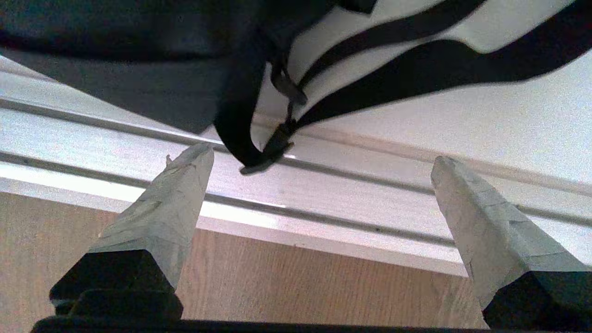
1. What's the additional depth of the point at (291, 293) compared with the point at (334, 56)?
Options: 60 mm | 452 mm | 118 mm | 231 mm
118 mm
2. I need to know which of the point at (276, 275) and the bottom door track at pixel (323, 185) is farther from the camera.
Options: the bottom door track at pixel (323, 185) | the point at (276, 275)
the point at (276, 275)
3. Looking at this photo, what's the depth of the point at (417, 16)?
Options: 211 mm | 21 mm | 98 mm | 45 mm
211 mm
